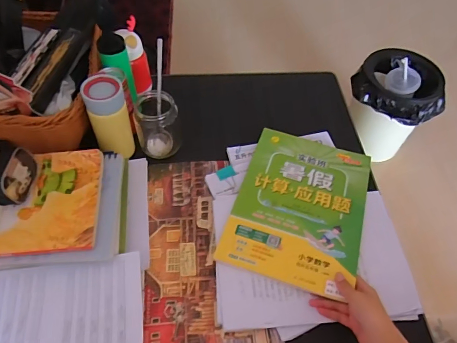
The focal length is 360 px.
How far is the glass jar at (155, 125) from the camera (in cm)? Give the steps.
Edges: (154, 89), (162, 159)
Real size ≈ 12.9 cm
Size in pixels = √((162 - 154)² + (159 - 89)²) = 70 px
Distance from the camera = focal length × real size / size in pixels = 360 × 12.9 / 70 = 66.3 cm
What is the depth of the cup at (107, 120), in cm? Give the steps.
Edges: (103, 73), (125, 158)
Real size ≈ 15.4 cm
Size in pixels = √((125 - 103)² + (158 - 73)²) = 88 px
Distance from the camera = focal length × real size / size in pixels = 360 × 15.4 / 88 = 63.0 cm
